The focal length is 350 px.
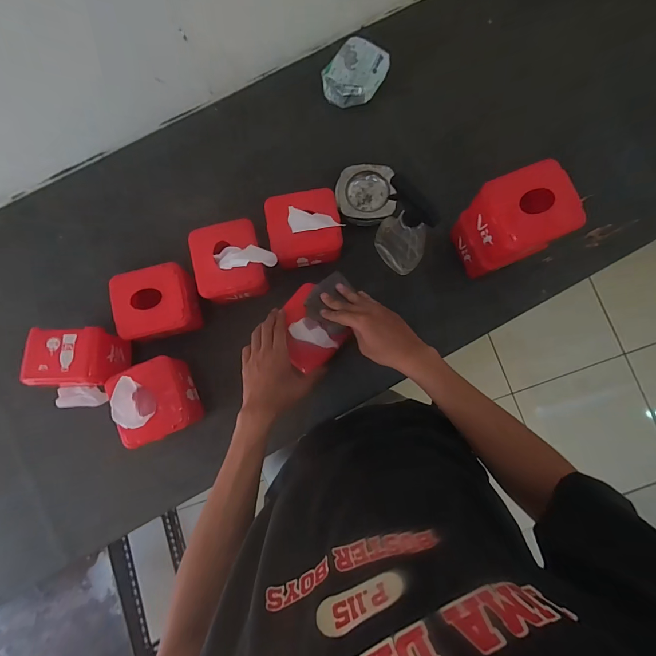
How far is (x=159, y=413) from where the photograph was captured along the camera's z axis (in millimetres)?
565

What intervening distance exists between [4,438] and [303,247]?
66.7 centimetres

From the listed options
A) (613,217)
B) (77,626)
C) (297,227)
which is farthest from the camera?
(77,626)

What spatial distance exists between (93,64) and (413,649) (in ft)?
3.033

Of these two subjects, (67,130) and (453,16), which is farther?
(453,16)

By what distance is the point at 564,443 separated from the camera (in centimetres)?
153.6

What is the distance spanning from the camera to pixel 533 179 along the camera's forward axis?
520 millimetres

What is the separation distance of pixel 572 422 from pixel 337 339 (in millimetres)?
1455

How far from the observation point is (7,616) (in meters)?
0.930

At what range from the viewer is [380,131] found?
747mm

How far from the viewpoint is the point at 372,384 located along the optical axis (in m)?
0.679

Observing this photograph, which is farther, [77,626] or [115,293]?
[77,626]

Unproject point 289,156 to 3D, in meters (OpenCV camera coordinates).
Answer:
(-0.077, -0.347, 0.703)

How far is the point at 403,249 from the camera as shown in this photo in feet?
2.187

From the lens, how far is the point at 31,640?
945 mm

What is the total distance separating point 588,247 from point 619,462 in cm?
119.8

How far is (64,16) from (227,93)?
0.277 metres

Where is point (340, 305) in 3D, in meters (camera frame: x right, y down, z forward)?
(0.020, -0.036, 0.561)

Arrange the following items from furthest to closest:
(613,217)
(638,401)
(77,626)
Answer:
1. (638,401)
2. (77,626)
3. (613,217)

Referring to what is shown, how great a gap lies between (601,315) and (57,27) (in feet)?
5.982

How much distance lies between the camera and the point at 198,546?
388 mm

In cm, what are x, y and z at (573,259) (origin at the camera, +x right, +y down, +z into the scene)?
(47.3, -13.2, 66.8)

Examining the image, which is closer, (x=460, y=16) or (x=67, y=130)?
(x=67, y=130)
